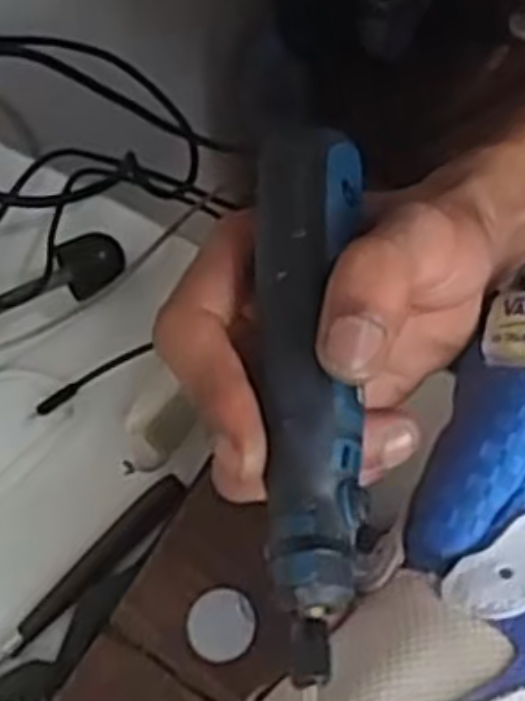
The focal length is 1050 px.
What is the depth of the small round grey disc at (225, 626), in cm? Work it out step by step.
Edges: (221, 586), (221, 665)
Real size ~ 3.2 cm
Size in the image = 665 - 586 = 79 px
Distance = focal length * real size / size in the image = 1050 * 3.2 / 79 = 42.5 cm
